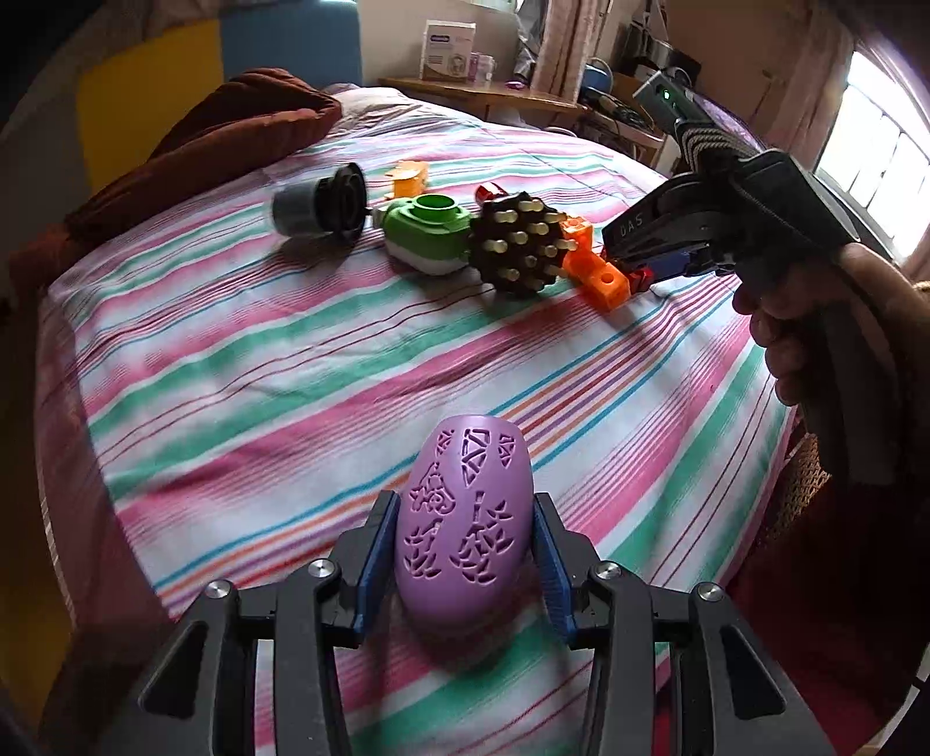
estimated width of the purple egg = 4.0 cm
